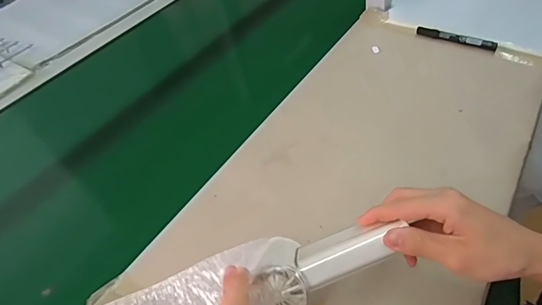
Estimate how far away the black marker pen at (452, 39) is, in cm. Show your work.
Edge pixels: (416, 29), (497, 47)
Physical size across the view ≈ 14.1 cm
Size in pixels = sqrt((497 - 416)^2 + (47 - 29)^2) = 83 px
Focal length ≈ 390 px
Distance from the camera = focal length * physical size / size in pixels = 390 * 14.1 / 83 = 66.3 cm
